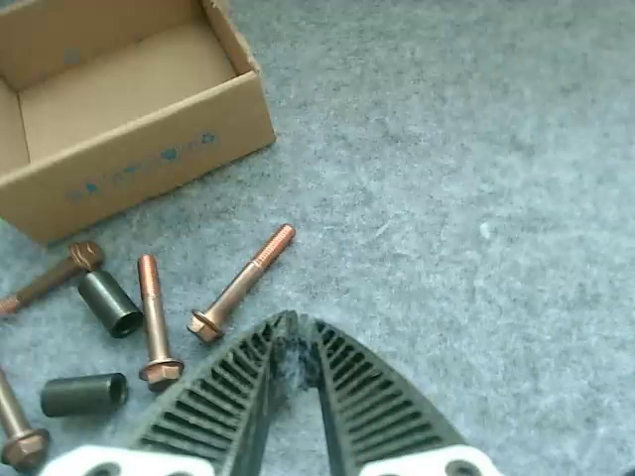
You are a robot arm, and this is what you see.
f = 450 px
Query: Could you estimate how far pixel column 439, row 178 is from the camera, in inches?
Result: 10.2
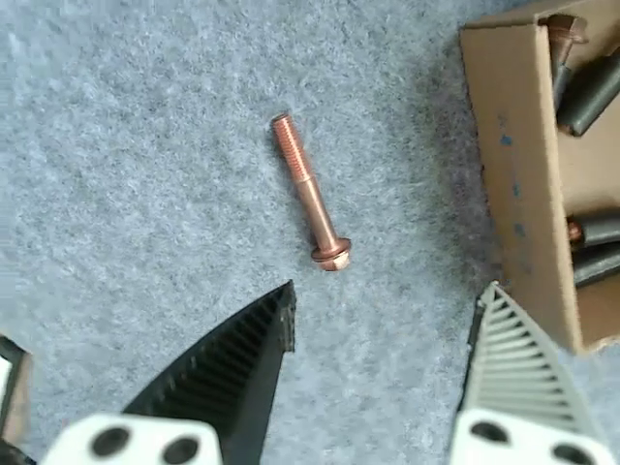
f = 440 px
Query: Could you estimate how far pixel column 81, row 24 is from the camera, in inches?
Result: 6.7
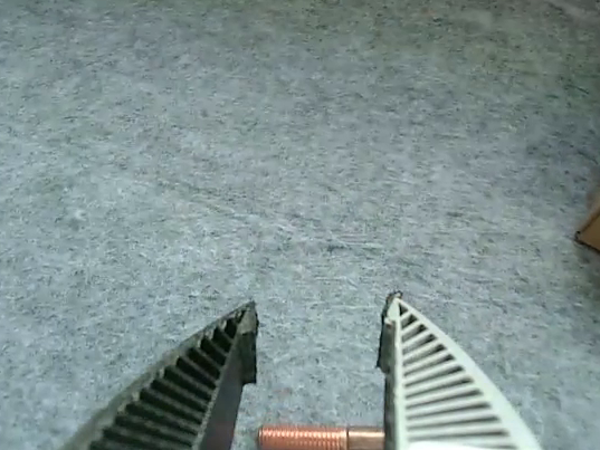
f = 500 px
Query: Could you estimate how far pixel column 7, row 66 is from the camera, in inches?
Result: 11.1
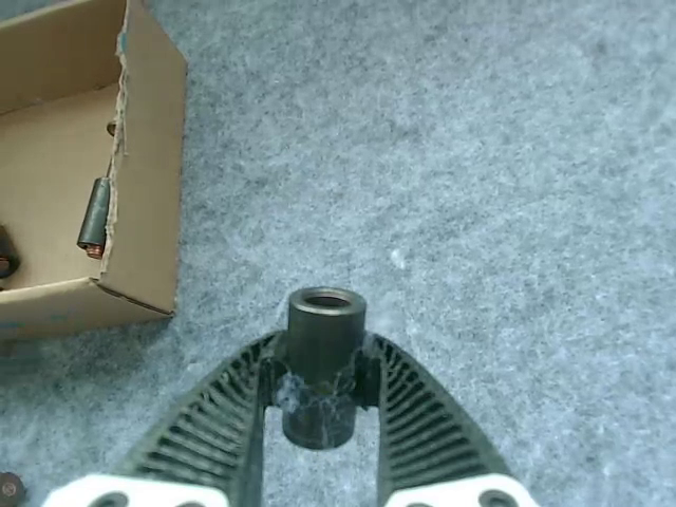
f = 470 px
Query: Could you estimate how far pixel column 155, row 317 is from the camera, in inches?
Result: 8.6
